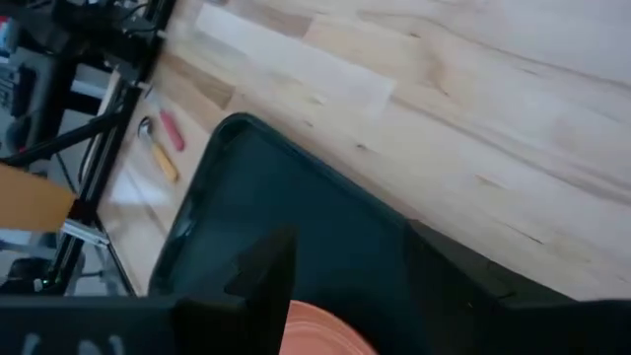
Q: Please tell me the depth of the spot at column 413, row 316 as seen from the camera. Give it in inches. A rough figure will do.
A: 11 inches
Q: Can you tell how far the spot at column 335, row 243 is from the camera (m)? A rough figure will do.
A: 0.33 meters
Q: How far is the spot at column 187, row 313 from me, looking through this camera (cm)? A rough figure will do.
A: 4 centimeters
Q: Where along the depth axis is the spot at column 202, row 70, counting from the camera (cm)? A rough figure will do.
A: 52 centimeters
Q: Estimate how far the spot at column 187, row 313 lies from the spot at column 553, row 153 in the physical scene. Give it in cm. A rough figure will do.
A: 27 centimeters
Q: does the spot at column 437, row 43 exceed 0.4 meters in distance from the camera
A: Nope
